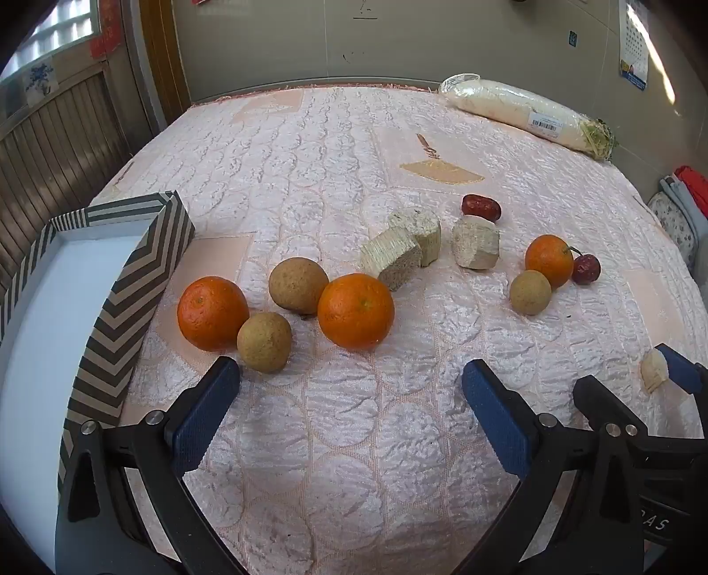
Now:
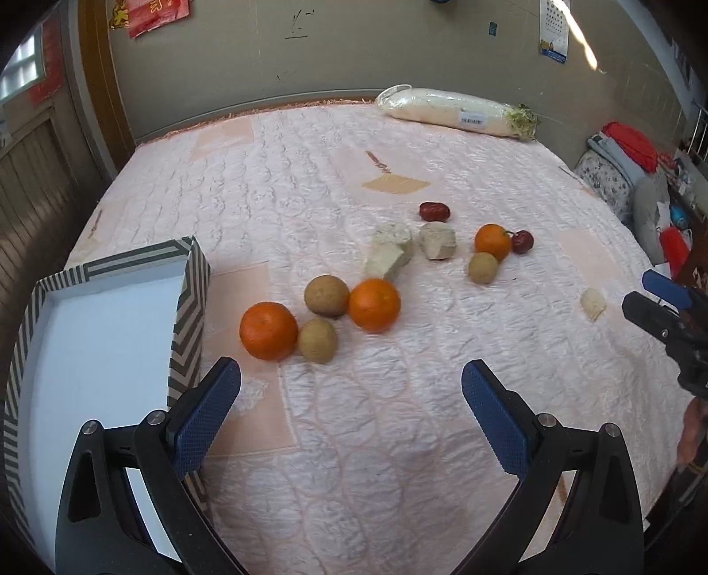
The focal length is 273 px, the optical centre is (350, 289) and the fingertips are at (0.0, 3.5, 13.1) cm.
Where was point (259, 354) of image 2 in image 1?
[190, 338]
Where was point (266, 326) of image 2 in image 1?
[200, 305]
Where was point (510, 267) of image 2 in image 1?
[567, 299]
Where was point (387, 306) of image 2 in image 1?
[368, 317]
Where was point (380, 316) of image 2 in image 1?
[355, 328]
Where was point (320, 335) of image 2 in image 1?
[260, 336]
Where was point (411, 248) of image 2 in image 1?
[436, 246]
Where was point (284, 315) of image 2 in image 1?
[230, 298]
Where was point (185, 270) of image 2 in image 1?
[151, 225]
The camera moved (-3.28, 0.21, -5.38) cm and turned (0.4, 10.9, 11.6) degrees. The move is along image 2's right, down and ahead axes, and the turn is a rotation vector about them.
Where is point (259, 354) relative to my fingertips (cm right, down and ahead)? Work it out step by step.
In image 1: (190, 338)
Lens distortion: too large to triangulate
Estimated depth ≈ 14.3 cm
Right of the camera ≈ -5.0 cm
Down from the camera ≈ 3.6 cm
From the fingertips = (right, down, depth) - fingertips = (-5.0, 3.6, 14.3) - (0.0, 3.5, 13.1) = (-5.0, 0.1, 1.2) cm
Between the fingers? maybe
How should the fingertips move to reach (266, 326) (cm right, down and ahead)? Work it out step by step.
In image 1: (200, 305)
Lens distortion: too large to triangulate
Estimated depth ≈ 14.2 cm
Right of the camera ≈ -4.5 cm
Down from the camera ≈ 2.0 cm
From the fingertips = (right, down, depth) - fingertips = (-4.5, 2.0, 14.2) - (0.0, 3.5, 13.1) = (-4.5, -1.5, 1.1) cm
Between the fingers? no
